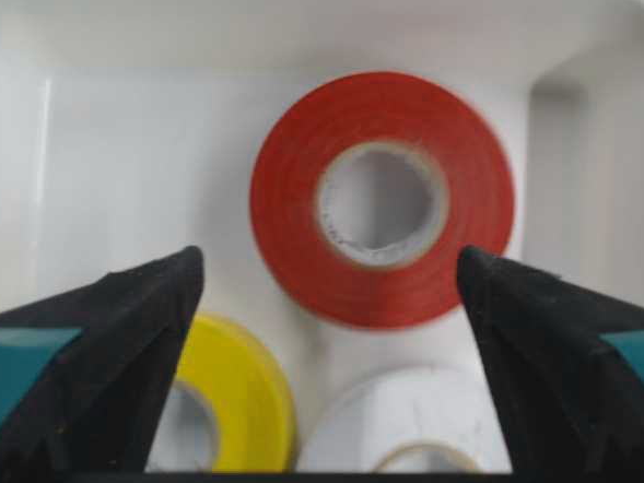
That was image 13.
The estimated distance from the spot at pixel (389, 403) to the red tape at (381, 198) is 6 cm.
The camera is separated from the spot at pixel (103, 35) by 22 cm.
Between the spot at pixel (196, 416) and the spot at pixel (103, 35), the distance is 13 cm.
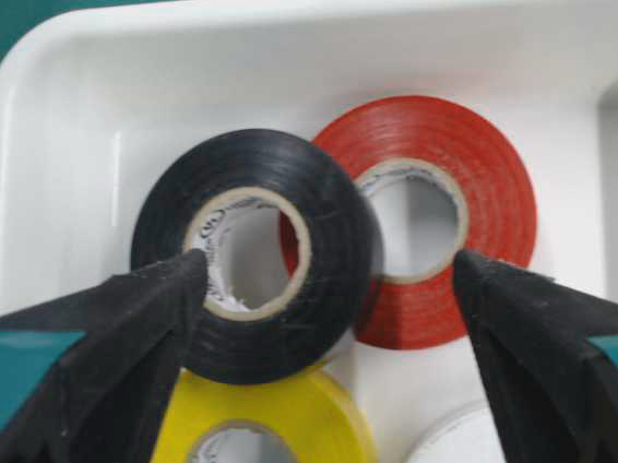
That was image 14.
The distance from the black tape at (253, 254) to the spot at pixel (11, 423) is 15 cm.
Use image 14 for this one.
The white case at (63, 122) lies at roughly 24 cm from the camera.
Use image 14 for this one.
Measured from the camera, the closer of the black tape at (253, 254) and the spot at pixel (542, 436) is the spot at pixel (542, 436).
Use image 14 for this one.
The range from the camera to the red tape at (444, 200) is 22 cm.
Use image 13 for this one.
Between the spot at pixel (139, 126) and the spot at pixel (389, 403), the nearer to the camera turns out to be the spot at pixel (389, 403).
